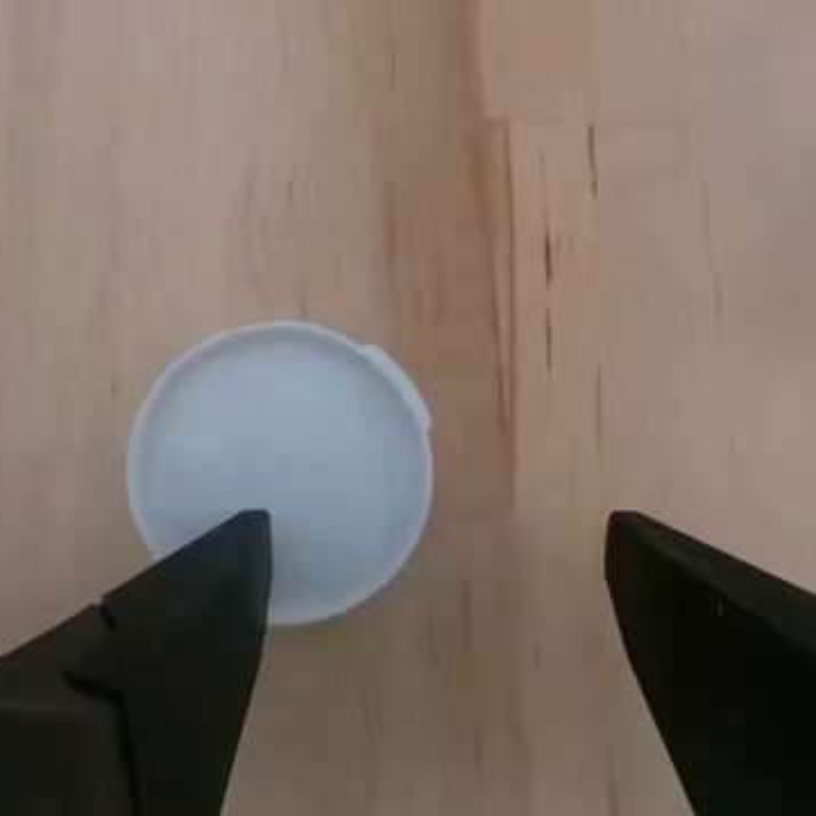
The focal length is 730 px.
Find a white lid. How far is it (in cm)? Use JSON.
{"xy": [279, 429], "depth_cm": 11.3}
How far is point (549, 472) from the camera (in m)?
0.122
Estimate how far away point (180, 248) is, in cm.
11.8
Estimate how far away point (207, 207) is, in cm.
12.0
